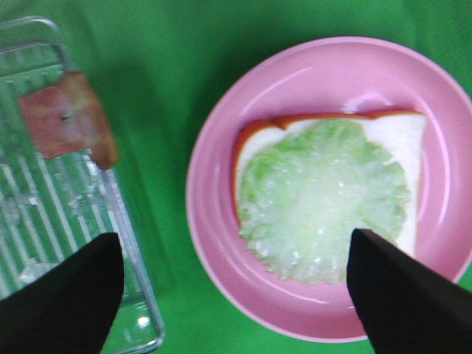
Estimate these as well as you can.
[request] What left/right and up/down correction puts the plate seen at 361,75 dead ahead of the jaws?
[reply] Go 3.5 inches right and 1.5 inches up.
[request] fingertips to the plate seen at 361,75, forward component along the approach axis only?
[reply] I'd say 5.9 inches.
